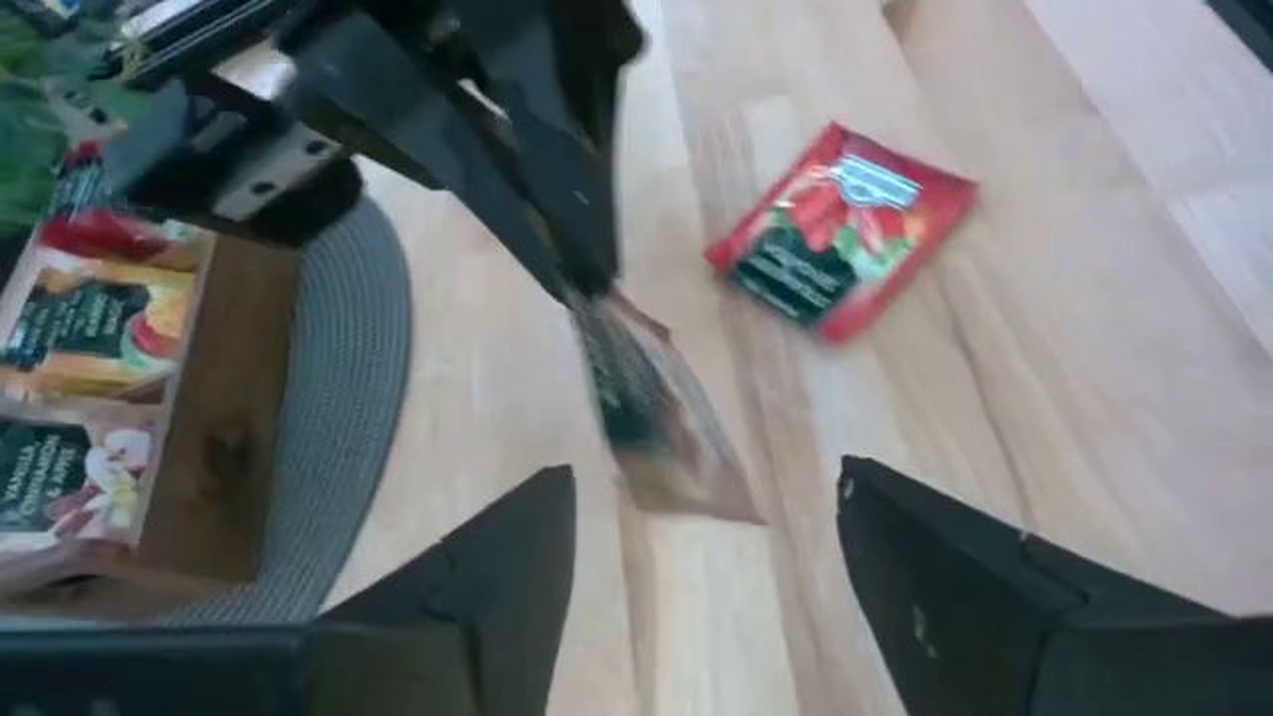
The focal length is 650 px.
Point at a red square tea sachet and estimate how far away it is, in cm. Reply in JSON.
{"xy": [846, 225], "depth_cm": 23.0}
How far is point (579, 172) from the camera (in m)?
0.14
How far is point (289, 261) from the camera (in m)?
0.34
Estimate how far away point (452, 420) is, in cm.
26.7
